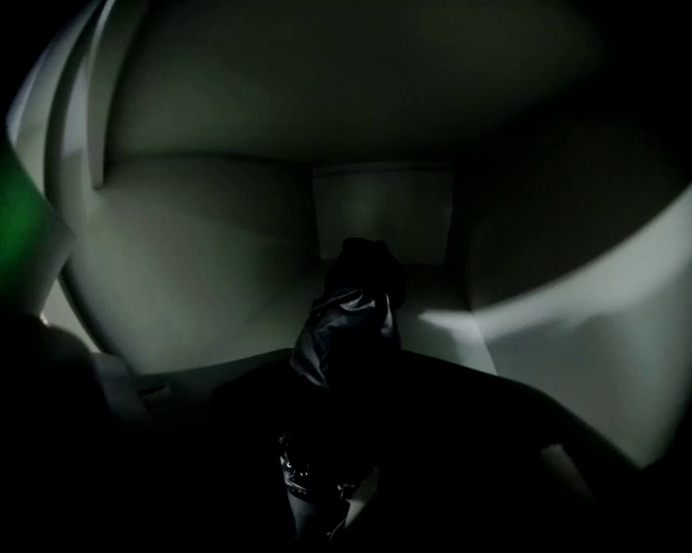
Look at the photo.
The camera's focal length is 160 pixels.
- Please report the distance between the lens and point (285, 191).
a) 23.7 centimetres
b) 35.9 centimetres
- a
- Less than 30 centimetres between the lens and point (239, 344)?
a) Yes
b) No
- a
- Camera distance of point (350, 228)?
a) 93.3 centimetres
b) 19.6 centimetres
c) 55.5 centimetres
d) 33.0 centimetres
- d
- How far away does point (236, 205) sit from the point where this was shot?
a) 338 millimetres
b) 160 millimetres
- b
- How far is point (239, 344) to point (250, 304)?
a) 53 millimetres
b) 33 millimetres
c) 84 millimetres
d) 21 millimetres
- a
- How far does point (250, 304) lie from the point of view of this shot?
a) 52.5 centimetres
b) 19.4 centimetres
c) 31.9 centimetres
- b
